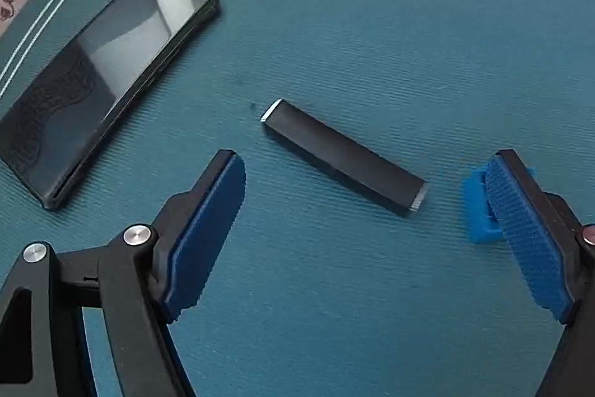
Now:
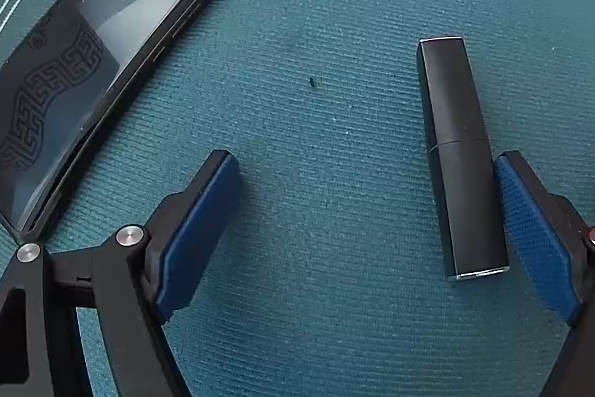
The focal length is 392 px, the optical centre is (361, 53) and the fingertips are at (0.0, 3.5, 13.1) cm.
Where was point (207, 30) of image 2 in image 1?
[182, 71]
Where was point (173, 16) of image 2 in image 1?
[164, 53]
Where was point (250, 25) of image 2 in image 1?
[214, 65]
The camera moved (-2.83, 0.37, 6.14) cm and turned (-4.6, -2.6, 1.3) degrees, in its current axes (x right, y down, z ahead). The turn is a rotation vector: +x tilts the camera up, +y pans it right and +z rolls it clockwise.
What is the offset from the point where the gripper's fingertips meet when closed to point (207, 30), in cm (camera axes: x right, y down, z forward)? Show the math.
Match in image 1: (182, 71)
Lens distortion: too large to triangulate
Depth by eye ~ 14.9 cm
Right of the camera ~ -6.2 cm
Down from the camera ~ -0.9 cm
Offset = (right, down, depth) - fingertips = (-6.2, -0.9, 14.9) - (0.0, 3.5, 13.1) = (-6.2, -4.4, 1.8) cm
If I closed now, would that point be between the fingertips? no
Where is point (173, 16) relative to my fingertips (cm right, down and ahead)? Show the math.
Match in image 1: (164, 53)
Lens distortion: too large to triangulate
Depth by eye ~ 14.1 cm
Right of the camera ~ -7.3 cm
Down from the camera ~ -1.4 cm
Offset = (right, down, depth) - fingertips = (-7.3, -1.4, 14.1) - (0.0, 3.5, 13.1) = (-7.3, -4.9, 1.0) cm
If I closed now, would that point be between the fingertips? no
